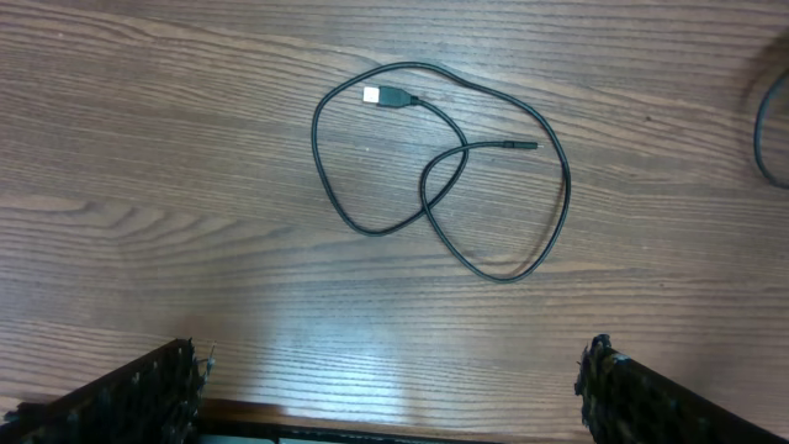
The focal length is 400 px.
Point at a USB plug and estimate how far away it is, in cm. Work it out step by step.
Position in the image: (387, 96)
Edge pixels: (363, 96), (416, 96)
Size in the image = 416 − 363 = 53 px
True size ≈ 4.6 cm
Distance from the camera = focal length × true size / size in the image = 400 × 4.6 / 53 = 34.7 cm
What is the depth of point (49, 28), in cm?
33.1
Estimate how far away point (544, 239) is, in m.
0.385
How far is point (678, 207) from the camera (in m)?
0.386
